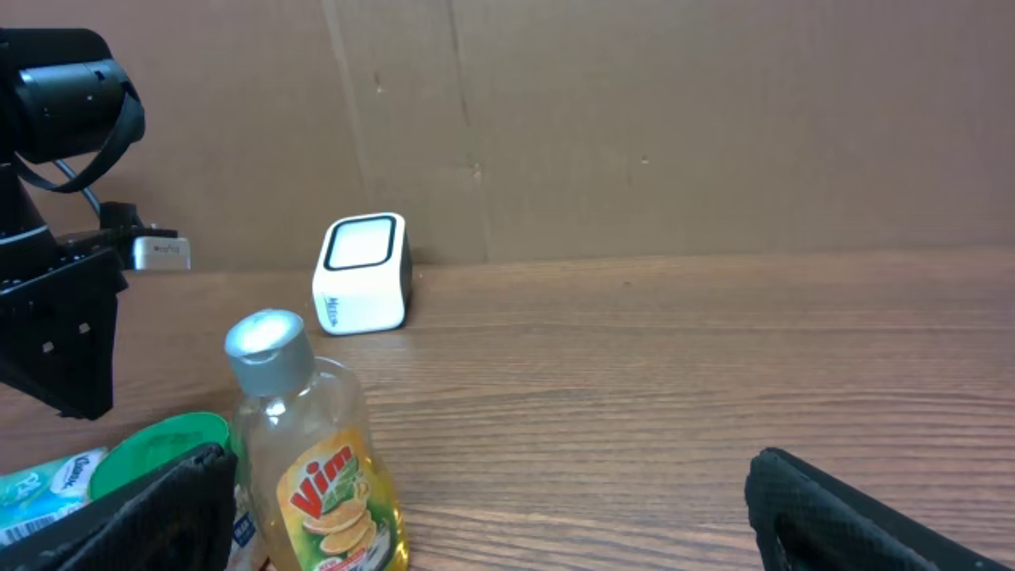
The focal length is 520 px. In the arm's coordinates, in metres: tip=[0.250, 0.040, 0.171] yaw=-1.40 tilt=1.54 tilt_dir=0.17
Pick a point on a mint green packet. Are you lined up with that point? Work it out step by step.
Mint green packet: at (43, 492)
Spot straight below the gripper: below the image
Gap right in the image ≈ -0.324 m
Gap up in the image ≈ 0.169 m
Image right, in the arm's axes = (cos(yaw), sin(yaw)) = (cos(-1.40), sin(-1.40)) = (0.170, -0.985)
Image up, in the arm's axes = (-sin(yaw), cos(yaw)) = (0.985, 0.170)
Move = gap right × image right + gap up × image up = -0.324 × (0.170, -0.985) + 0.169 × (0.985, 0.170) = (0.111, 0.348) m
Goal = tip + move = (0.250, 0.040) + (0.111, 0.348) = (0.361, 0.388) m
Length of the move = √(0.111² + 0.348²) = 0.365 m
Lined up (within 0.02 m)? 0.365 ≥ 0.02, so no
